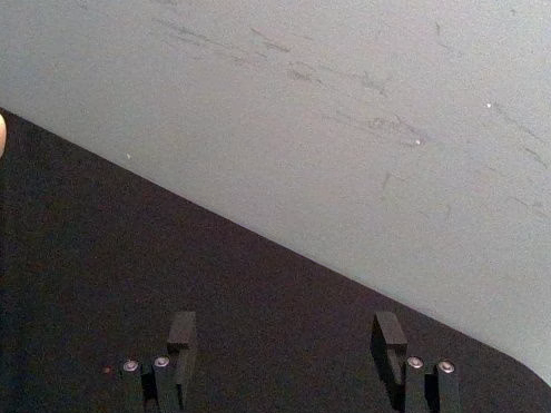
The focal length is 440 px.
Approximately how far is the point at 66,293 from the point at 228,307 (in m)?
0.121

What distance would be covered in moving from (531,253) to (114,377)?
0.363m

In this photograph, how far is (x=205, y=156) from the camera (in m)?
0.448

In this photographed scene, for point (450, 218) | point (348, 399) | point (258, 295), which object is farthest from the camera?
point (450, 218)

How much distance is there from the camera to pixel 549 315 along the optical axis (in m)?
0.423

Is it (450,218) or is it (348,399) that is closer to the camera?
(348,399)

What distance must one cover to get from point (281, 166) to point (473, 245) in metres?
0.196

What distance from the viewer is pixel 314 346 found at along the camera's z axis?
35.2 centimetres

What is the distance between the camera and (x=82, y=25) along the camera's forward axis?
16.70 inches

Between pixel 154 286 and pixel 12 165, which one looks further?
pixel 12 165

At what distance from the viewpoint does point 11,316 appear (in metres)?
0.279

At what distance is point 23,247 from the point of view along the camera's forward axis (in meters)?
0.326

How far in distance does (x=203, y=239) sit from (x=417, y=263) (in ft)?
0.690

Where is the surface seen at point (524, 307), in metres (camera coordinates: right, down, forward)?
(0.238, 0.096, 0.426)

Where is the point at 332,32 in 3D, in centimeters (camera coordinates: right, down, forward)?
(4.9, -14.9, 37.1)

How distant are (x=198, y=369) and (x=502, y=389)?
269mm

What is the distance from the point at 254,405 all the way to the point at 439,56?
11.89 inches

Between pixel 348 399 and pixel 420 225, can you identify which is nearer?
pixel 348 399

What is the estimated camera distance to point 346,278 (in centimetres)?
43.7

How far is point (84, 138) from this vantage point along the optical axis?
18.76 inches

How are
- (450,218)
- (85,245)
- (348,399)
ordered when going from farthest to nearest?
(450,218), (85,245), (348,399)

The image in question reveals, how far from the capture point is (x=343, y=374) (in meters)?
0.341

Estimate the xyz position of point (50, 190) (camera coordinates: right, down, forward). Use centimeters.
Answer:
(-20.2, -1.4, 38.8)
